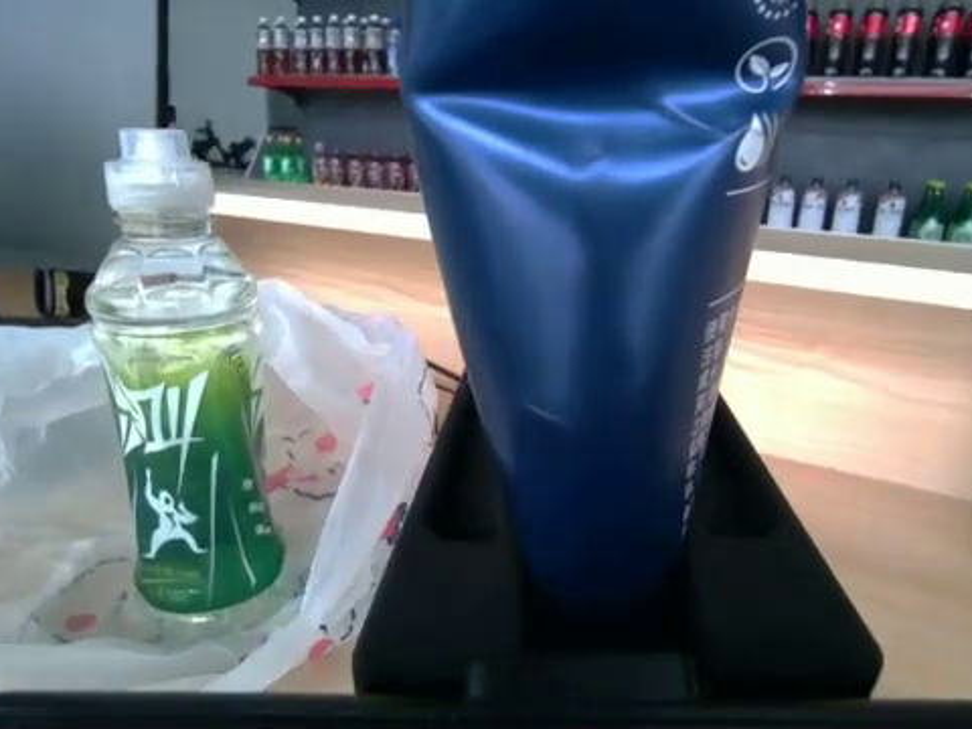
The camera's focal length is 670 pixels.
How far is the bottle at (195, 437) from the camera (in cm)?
30.5
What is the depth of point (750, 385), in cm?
53.5
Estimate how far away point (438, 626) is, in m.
0.068
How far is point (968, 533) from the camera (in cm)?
41.7
